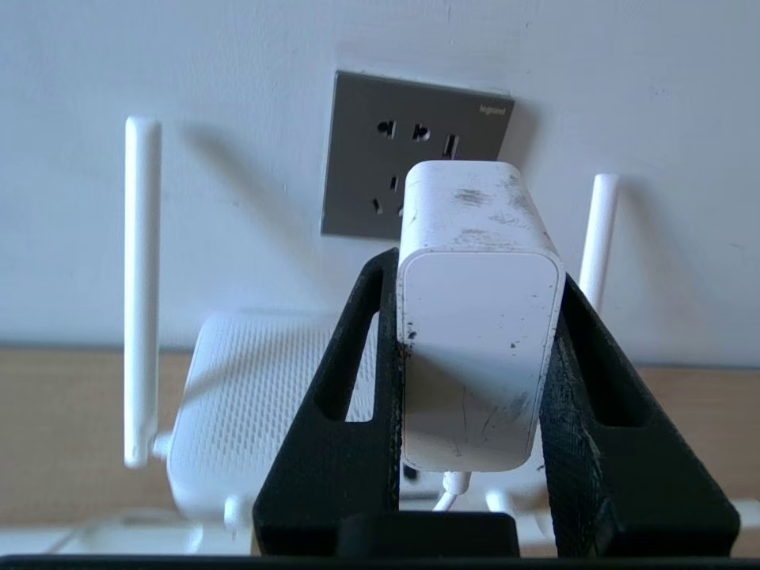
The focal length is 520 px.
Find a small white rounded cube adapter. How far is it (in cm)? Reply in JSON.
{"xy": [480, 266], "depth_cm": 9.2}
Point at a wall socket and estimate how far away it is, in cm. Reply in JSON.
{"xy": [406, 123], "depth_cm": 25.6}
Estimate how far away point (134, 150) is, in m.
0.236
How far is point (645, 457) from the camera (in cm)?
7.3
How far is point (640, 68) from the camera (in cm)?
27.6
